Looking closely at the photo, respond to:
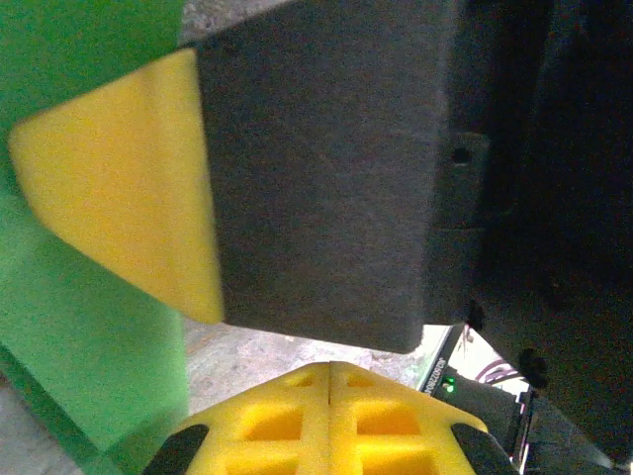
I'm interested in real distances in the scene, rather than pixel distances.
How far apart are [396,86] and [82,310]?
0.073 meters

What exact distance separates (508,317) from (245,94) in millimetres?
56

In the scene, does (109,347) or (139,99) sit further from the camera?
(109,347)

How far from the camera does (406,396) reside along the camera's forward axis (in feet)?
0.235

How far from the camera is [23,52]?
0.062 metres

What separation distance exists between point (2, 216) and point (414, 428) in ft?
0.254

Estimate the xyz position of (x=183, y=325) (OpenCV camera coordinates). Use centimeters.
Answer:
(-3.6, 2.2, 10.0)

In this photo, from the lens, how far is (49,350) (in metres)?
0.074

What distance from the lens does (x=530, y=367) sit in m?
0.063

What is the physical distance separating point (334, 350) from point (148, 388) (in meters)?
0.095

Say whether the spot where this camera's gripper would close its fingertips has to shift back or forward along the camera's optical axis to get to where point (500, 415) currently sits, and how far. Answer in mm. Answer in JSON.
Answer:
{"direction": "forward", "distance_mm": 213}

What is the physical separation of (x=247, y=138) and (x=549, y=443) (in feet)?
1.065

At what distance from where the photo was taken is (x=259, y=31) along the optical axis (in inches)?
1.65

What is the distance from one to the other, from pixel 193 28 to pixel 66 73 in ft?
0.101

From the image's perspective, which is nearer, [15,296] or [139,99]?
[139,99]

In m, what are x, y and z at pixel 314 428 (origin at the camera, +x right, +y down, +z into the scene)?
(-0.001, 0.030, 0.062)

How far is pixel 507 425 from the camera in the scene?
300 mm

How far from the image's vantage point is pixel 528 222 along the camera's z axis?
0.202 feet

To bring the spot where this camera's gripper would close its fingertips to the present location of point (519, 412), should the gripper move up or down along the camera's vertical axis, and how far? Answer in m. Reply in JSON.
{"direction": "down", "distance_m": 0.105}

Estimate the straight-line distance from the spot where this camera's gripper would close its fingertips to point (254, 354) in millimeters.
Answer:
41

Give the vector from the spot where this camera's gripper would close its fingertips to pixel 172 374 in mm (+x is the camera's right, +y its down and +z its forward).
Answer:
(-40, 0, 6)

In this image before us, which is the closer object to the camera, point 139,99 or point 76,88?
point 139,99

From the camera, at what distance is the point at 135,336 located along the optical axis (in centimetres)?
8.8

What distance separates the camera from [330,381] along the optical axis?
0.078 meters

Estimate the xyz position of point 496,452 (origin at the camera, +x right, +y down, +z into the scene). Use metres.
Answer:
(0.025, 0.031, 0.055)
